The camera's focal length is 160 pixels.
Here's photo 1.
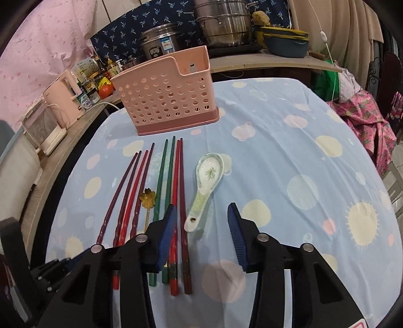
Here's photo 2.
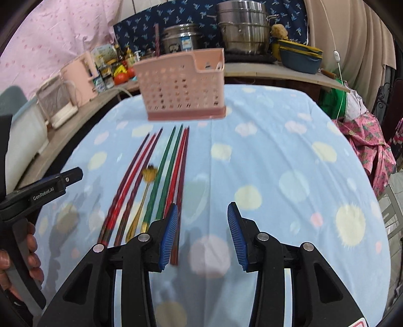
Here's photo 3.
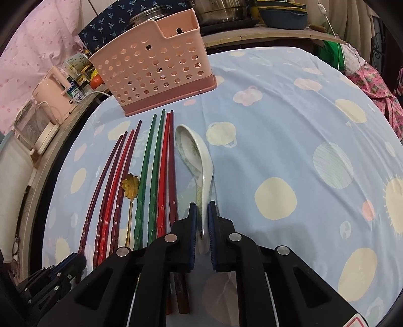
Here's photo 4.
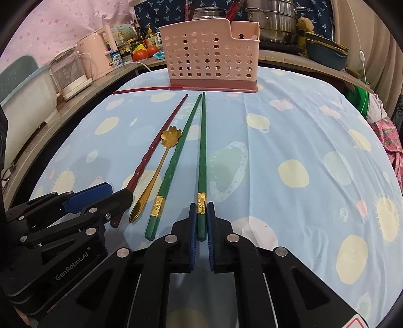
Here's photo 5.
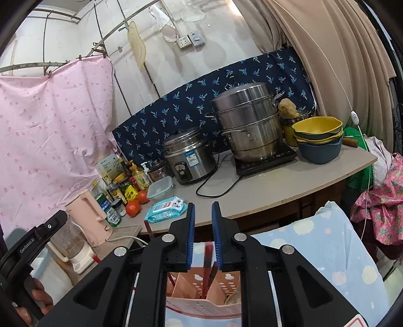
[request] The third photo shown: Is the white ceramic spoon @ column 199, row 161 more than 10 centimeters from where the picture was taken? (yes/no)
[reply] yes
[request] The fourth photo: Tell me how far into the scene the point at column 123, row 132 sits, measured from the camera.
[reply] 21.6 centimeters
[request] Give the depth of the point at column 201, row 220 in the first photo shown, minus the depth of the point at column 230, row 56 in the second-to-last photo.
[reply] -3.9 centimeters
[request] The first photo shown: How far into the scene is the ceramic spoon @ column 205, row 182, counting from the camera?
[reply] 20.6 centimeters
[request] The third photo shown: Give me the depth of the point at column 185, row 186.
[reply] 14.3 centimeters
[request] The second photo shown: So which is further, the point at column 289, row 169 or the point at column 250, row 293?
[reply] the point at column 289, row 169
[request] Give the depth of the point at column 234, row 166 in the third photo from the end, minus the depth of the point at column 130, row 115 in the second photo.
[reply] -24.5 centimeters
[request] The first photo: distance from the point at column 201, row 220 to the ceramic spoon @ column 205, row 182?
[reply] 5.2 centimeters
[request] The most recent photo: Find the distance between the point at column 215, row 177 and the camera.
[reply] 78.6 centimeters
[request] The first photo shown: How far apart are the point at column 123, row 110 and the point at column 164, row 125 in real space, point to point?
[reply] 27.6 centimeters
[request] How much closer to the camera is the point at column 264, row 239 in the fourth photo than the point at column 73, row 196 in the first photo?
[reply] 15.4 centimeters
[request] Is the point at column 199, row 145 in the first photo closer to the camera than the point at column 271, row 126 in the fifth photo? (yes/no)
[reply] yes
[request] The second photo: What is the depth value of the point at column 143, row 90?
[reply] 29.2 centimeters
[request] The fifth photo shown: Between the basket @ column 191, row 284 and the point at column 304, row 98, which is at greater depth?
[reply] the point at column 304, row 98
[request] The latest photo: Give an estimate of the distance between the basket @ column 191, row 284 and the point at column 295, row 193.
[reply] 40.7 centimeters
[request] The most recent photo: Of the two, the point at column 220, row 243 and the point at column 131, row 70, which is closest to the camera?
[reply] the point at column 220, row 243
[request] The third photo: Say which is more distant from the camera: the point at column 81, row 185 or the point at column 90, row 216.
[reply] the point at column 81, row 185
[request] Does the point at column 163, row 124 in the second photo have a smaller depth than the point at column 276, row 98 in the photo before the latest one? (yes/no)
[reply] no
